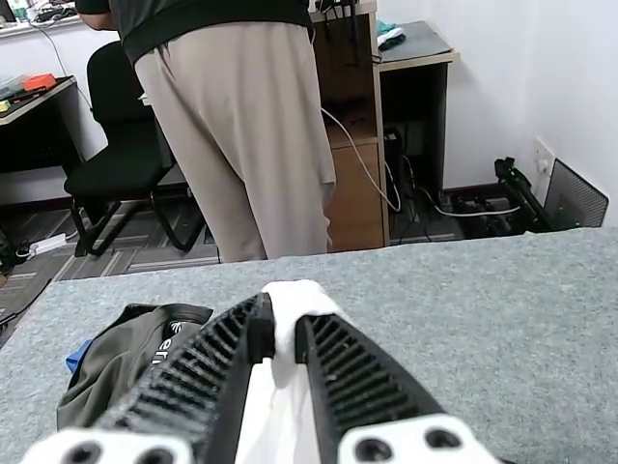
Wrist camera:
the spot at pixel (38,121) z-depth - 217 cm
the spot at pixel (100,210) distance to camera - 227 cm
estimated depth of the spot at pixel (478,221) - 168 cm
